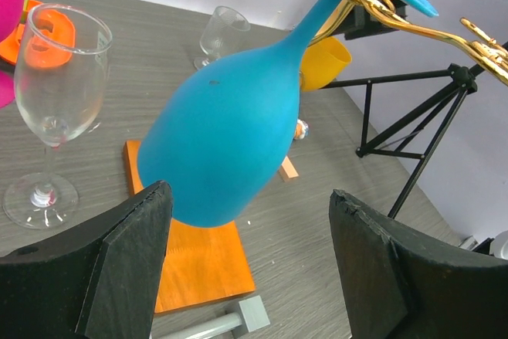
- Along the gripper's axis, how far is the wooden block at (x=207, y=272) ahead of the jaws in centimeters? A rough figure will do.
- ~5 cm
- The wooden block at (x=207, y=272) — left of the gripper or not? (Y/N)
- Y
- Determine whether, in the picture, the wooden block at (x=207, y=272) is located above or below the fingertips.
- below
